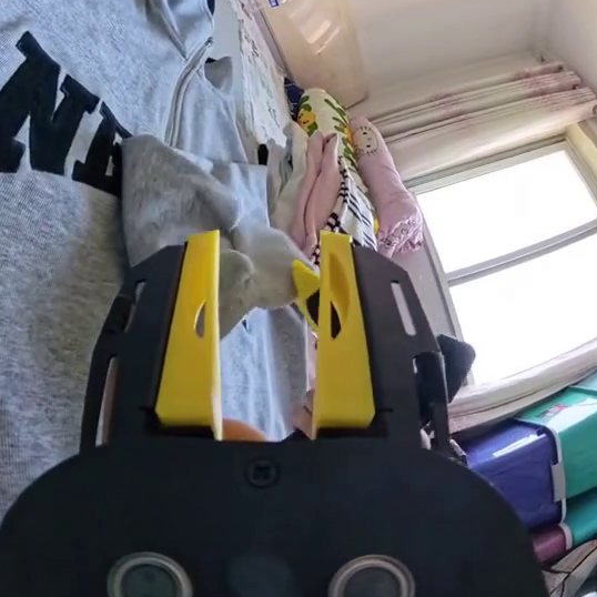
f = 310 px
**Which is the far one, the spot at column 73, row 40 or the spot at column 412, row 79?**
spot at column 412, row 79

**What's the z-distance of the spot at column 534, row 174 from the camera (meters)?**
2.04

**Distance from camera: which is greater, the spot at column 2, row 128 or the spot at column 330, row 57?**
spot at column 330, row 57

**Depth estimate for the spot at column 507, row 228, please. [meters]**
2.04

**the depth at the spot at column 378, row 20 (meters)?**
1.68

